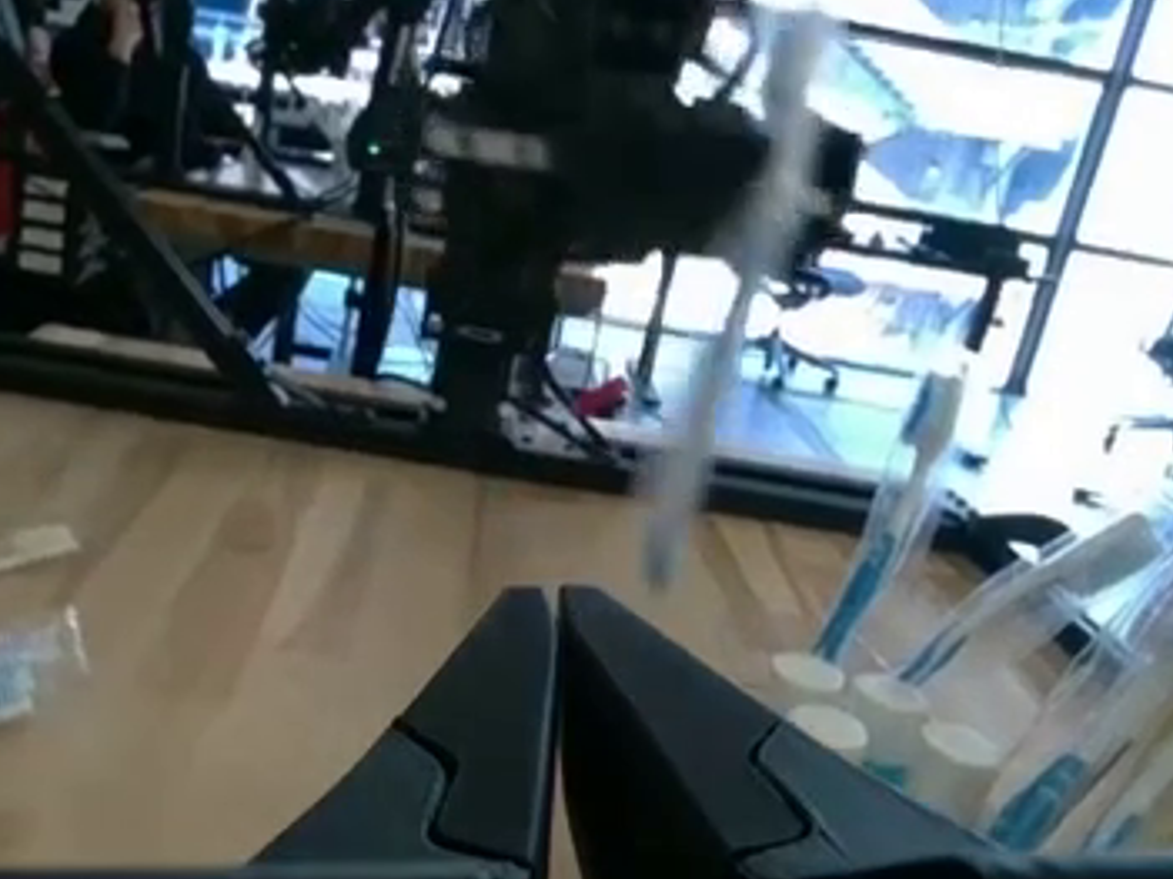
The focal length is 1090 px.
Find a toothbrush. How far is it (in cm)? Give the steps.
Position in the image: (1124, 546)
Edges: (914, 656), (1154, 532)
Span in the image = sqrt((1154 - 914)^2 + (656 - 532)^2) = 270 px
Physical span ≈ 8.3 cm
Distance = focal length * physical span / span in the image = 1090 * 8.3 / 270 = 33.5 cm
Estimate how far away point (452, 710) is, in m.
0.077
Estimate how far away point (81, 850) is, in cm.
34.1
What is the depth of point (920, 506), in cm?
39.8
